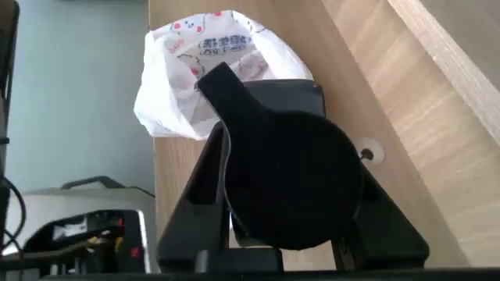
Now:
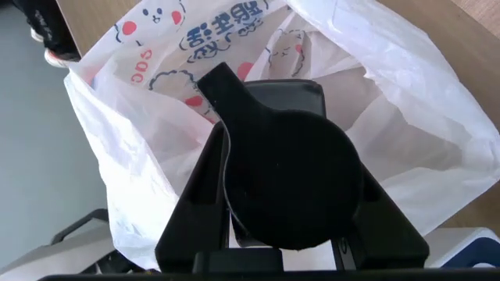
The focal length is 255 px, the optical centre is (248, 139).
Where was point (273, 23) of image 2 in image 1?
[249, 50]
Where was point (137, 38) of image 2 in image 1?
[179, 31]
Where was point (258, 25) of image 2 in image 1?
[242, 49]
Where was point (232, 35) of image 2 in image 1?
[226, 49]
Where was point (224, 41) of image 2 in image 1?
[222, 50]
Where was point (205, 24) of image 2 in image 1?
[215, 39]
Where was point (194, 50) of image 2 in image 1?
[205, 49]
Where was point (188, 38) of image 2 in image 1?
[204, 43]
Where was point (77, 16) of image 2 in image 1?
[156, 15]
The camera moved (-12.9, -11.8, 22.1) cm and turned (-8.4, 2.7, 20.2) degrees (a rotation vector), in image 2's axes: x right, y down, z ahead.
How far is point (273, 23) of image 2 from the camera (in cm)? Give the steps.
Same point in image 1: (249, 50)
Lens distortion: small
With the camera's turn undone = (249, 50) rotated by (8.4, -2.7, -20.2) degrees = (197, 14)
Parallax in x = 197 − 273 = -76 px
Pixels from centre = 197 − 248 = -51 px
Depth = (focal length × move right − pixels from centre × move ahead) ÷ parallax = (255 × (-12.9) − (-51) × 22.1) ÷ (-76) = (-3289.5 − (-1127.1)) ÷ (-76) = -2162.4 ÷ (-76) = 28.5 cm
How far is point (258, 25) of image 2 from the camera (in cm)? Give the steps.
Same point in image 1: (242, 49)
Lens distortion: small
With the camera's turn undone = (242, 49) rotated by (8.4, -2.7, -20.2) degrees = (190, 15)
Parallax in x = 190 − 258 = -68 px
Pixels from centre = 190 − 248 = -58 px
Depth = (focal length × move right − pixels from centre × move ahead) ÷ parallax = (255 × (-12.9) − (-58) × 22.1) ÷ (-68) = (-3289.5 − (-1281.8)) ÷ (-68) = -2007.7 ÷ (-68) = 29.5 cm
